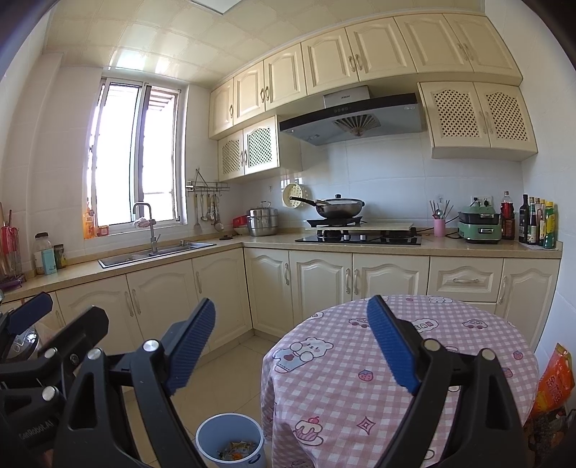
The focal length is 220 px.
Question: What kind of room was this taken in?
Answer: It was taken in a kitchen.

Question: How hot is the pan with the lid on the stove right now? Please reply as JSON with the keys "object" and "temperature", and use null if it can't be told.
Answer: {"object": "pan with the lid", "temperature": null}

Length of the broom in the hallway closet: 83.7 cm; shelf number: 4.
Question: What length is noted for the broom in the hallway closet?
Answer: 83.7 cm

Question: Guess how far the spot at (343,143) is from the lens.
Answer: ~1.61 m

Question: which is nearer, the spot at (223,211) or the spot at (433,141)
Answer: the spot at (433,141)

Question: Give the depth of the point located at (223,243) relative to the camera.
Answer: ~1.51 m

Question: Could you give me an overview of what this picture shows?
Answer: This is a kitchen with cream-coloured cabinets above and below a long counter that holds a sink, a stove and various cooking items. A table with a checked, cartoon-patterned cloth stands in front, and a blue bin sits on the tiled floor. Black gripper parts with blue-grey pads reach in from the bottom of the view.

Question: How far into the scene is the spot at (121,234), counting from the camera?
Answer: ~1.28 m

